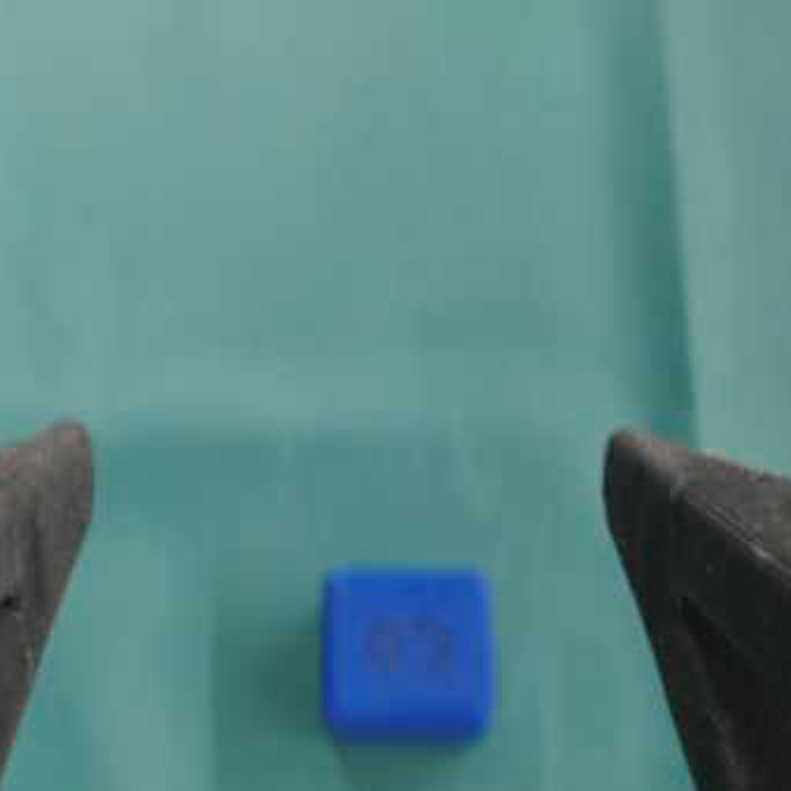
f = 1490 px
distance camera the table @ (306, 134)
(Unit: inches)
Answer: I'd say 16.8 inches.
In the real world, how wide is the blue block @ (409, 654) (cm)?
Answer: 3.9 centimeters, roughly.
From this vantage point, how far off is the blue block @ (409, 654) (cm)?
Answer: It's 33.6 centimeters away.
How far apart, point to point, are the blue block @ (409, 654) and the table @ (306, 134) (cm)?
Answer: 16.4 centimeters
